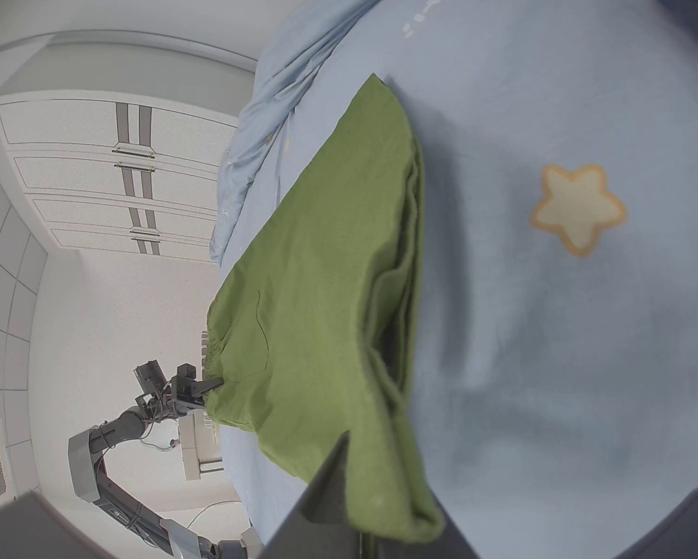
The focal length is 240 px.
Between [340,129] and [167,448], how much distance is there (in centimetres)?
335.0

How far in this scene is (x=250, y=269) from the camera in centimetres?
35.7

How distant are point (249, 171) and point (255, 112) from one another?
0.564ft

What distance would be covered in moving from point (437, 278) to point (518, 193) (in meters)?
0.053

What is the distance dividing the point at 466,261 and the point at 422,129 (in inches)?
3.58

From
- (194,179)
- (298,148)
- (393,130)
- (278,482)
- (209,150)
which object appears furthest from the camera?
(194,179)

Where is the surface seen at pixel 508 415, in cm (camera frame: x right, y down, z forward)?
(6.3, 5.2, 7.4)

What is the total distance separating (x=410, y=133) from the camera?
0.421 feet

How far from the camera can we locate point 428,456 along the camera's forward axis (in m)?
0.099

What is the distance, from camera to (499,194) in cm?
9.2

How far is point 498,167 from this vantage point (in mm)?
92

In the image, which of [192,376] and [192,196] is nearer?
[192,376]

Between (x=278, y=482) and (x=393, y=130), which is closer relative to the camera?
(x=393, y=130)

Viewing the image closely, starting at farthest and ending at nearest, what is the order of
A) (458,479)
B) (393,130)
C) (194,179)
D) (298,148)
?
1. (194,179)
2. (298,148)
3. (393,130)
4. (458,479)

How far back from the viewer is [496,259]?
0.090 meters

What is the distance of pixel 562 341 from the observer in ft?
0.209

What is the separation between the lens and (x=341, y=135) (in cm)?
20.3

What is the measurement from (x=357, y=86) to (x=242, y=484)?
2.689 ft

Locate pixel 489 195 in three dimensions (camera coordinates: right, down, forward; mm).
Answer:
(62, -39, 96)

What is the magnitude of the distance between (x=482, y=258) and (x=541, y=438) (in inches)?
3.00

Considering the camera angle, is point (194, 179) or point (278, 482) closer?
point (278, 482)

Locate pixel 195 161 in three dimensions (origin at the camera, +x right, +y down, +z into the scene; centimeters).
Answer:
(-80.4, -63.3, 109.0)

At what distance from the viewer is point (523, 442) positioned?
6.6 cm
